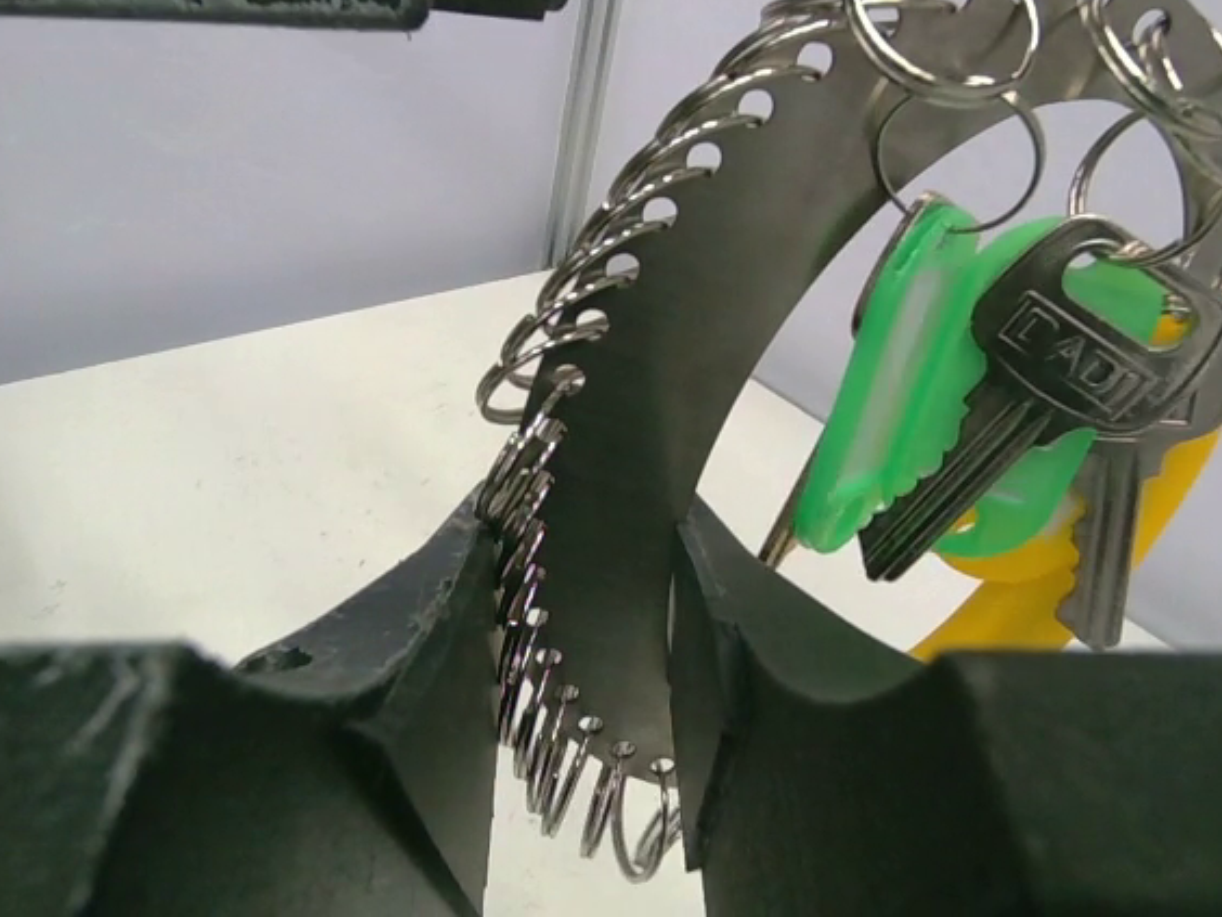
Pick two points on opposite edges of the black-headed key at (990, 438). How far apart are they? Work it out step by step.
True span ≈ 5.1 cm
Edge pixels: (865, 564), (1164, 265)
Span in pixels = sqrt((1164 - 865)^2 + (564 - 265)^2) = 423 px
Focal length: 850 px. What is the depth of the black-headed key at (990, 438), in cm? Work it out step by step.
Depth = focal length * true span / span in pixels = 850 * 5.1 / 423 = 10.2 cm
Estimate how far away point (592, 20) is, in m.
0.856
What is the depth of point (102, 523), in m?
0.511
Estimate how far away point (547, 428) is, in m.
0.110
